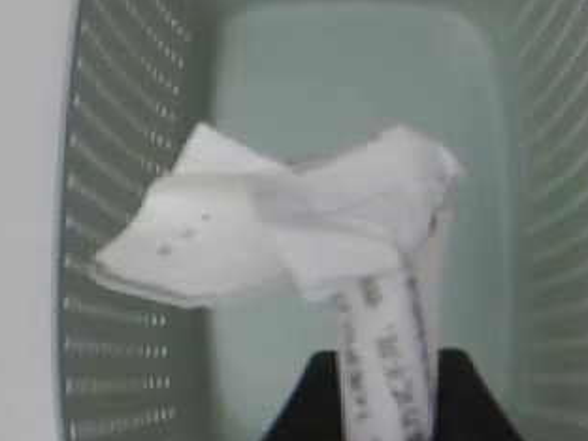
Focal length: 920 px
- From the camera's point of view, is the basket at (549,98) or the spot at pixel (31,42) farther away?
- the spot at pixel (31,42)
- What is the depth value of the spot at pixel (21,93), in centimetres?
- approx. 34.8 centimetres
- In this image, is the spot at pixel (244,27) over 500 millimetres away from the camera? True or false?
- false
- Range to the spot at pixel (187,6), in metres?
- approx. 0.339 metres
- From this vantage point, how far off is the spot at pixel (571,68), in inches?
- approx. 11.2 inches
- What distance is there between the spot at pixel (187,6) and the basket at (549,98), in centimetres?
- approx. 13.3 centimetres
